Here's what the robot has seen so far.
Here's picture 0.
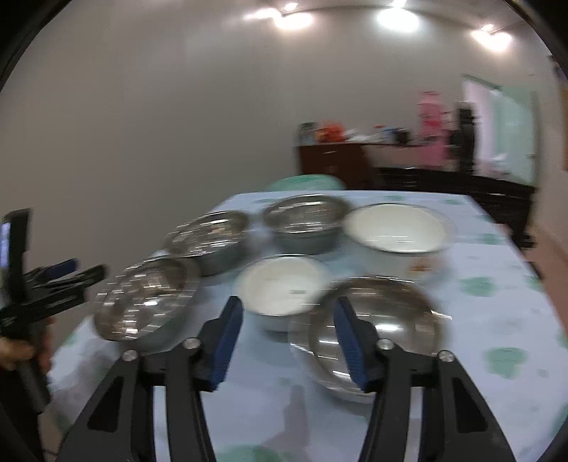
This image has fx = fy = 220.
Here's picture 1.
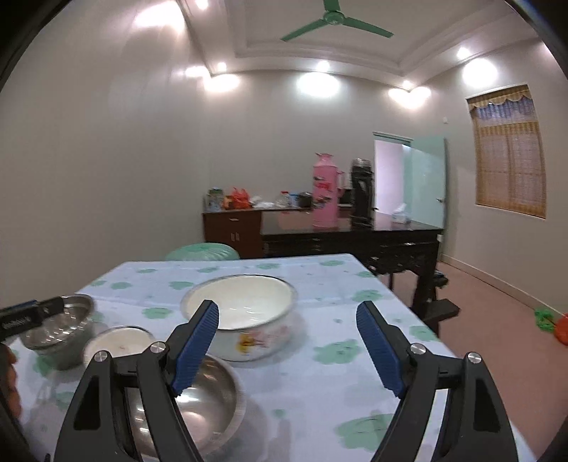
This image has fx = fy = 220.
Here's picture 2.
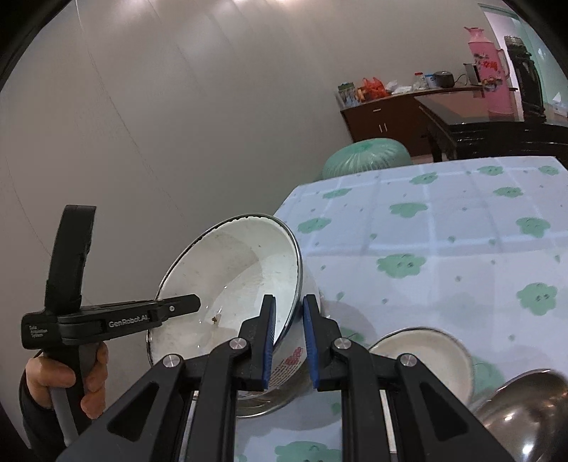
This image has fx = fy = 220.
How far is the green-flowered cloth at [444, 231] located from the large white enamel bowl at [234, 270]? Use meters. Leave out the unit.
0.29
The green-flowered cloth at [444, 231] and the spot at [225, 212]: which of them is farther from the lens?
spot at [225, 212]
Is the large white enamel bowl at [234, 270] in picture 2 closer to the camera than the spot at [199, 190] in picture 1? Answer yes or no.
Yes.
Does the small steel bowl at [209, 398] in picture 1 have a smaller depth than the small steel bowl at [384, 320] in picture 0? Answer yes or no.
Yes.
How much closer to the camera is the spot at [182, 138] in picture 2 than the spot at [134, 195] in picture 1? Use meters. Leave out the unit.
0.46
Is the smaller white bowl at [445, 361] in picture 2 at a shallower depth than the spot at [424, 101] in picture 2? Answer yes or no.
Yes.
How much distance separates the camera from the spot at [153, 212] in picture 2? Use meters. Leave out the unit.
0.54
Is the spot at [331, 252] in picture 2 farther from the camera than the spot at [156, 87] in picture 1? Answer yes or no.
No.
